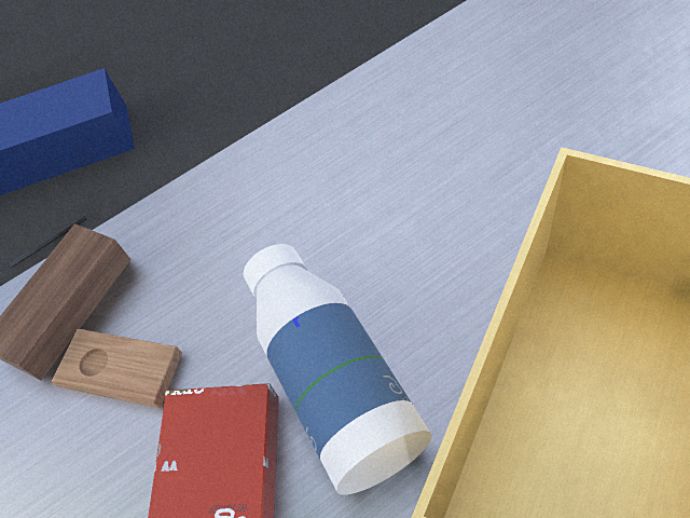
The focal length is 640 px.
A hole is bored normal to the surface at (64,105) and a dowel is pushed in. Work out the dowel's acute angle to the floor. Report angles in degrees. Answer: about 90 degrees
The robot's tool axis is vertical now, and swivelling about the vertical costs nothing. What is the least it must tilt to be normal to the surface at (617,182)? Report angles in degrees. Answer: about 90 degrees
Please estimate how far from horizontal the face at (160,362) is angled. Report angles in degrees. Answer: about 0 degrees
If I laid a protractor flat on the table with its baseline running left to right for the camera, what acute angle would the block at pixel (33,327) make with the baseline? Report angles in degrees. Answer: about 63 degrees
